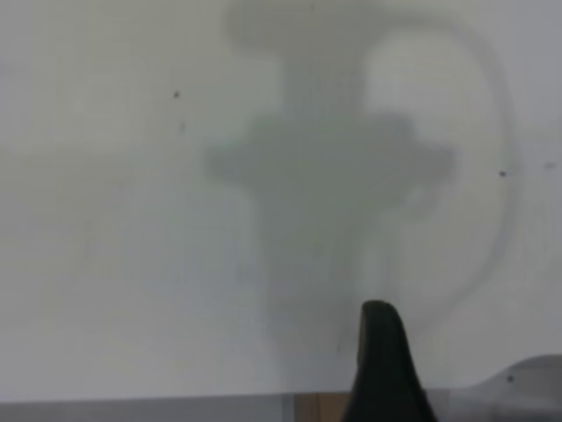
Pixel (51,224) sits 15.4 inches from the camera.
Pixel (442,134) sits 13.6 inches from the camera.
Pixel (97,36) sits 13.6 inches from the camera.
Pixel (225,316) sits 15.7 inches from the camera.
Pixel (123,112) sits 14.2 inches from the camera.
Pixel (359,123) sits 13.7 inches from the camera.
